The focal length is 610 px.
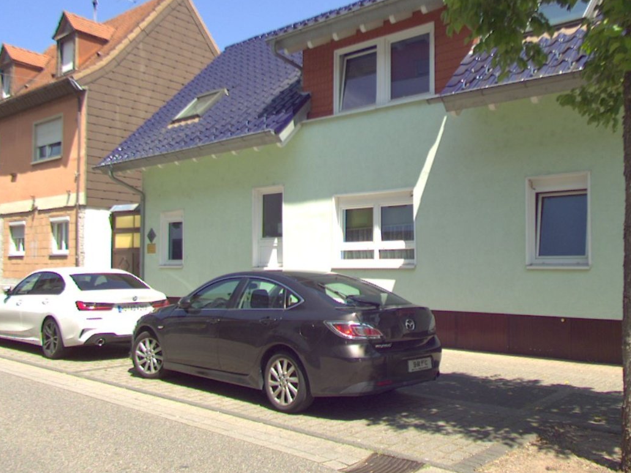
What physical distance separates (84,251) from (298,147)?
9413mm

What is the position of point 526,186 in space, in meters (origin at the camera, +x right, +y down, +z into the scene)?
(3.38, -0.78, 9.58)

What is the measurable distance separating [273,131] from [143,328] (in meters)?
5.20

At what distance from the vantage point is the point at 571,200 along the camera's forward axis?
936cm

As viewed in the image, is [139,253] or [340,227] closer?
[340,227]

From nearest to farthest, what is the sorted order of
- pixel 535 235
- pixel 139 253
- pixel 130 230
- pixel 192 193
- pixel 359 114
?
pixel 535 235 → pixel 359 114 → pixel 192 193 → pixel 139 253 → pixel 130 230

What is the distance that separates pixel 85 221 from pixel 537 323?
1460cm

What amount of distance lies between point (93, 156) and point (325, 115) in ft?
32.1

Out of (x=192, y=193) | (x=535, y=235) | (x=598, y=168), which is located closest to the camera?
(x=598, y=168)

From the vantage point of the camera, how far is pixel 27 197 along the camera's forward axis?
21.8m

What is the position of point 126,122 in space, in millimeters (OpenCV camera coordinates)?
(-6076, -3589, 20407)

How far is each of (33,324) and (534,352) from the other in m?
8.19

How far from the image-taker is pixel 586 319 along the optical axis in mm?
8856

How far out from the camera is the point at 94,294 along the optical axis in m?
9.88

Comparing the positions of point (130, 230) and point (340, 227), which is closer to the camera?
point (340, 227)

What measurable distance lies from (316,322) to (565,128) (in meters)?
5.58

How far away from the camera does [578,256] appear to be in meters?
9.08

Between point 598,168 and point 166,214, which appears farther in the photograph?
point 166,214

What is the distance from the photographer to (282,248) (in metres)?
13.5

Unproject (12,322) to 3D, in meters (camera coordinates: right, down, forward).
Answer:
(-5.25, 1.47, 11.02)

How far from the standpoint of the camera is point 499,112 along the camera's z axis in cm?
996

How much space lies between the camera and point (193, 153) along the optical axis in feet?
46.7

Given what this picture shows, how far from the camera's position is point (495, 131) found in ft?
32.8
